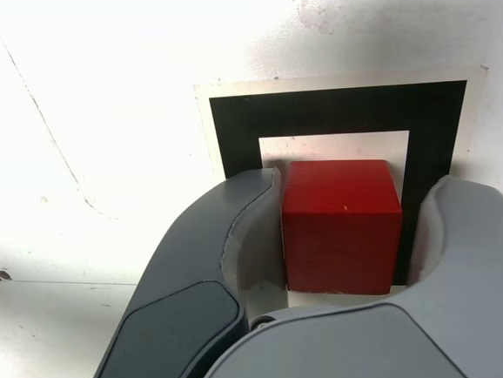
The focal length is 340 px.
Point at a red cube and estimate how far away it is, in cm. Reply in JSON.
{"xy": [341, 222], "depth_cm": 11.5}
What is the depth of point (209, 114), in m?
0.141
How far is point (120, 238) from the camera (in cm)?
18.8
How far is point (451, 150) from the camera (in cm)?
13.7
